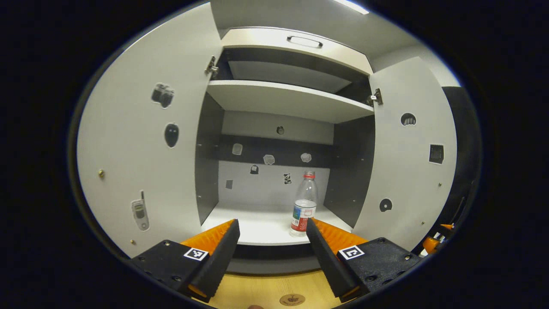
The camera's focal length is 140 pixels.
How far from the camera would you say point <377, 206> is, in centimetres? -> 27.2 cm
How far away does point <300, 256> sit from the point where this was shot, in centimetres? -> 40.9 cm
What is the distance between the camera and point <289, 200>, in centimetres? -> 58.1 cm
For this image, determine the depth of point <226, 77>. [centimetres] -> 39.2 cm
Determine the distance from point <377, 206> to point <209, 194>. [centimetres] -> 52.1 cm
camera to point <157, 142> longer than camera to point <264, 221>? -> nope
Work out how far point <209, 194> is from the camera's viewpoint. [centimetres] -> 41.3 cm
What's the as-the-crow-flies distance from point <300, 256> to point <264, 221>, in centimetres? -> 24.8 cm
